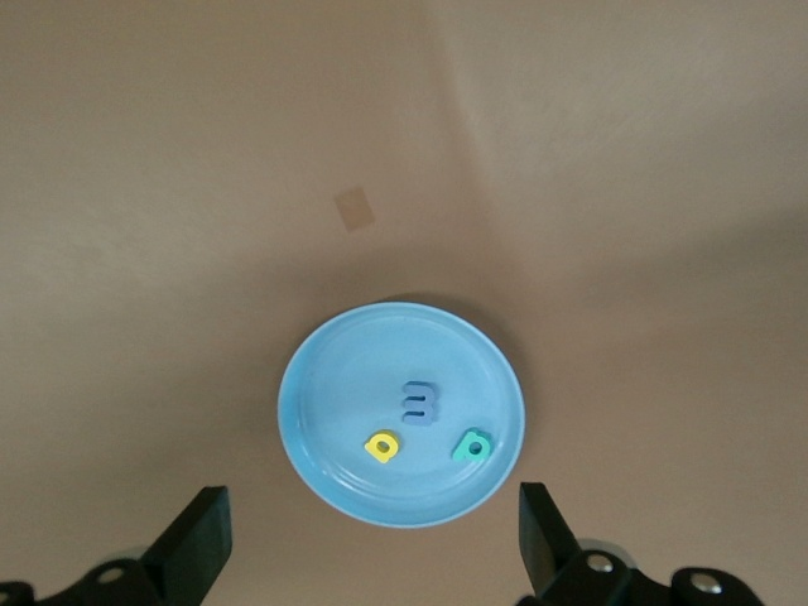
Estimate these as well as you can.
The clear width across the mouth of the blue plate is 189 mm.
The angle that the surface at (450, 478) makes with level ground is 20°.
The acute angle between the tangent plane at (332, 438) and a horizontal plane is 10°.
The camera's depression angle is 75°.
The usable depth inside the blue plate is 19 mm.
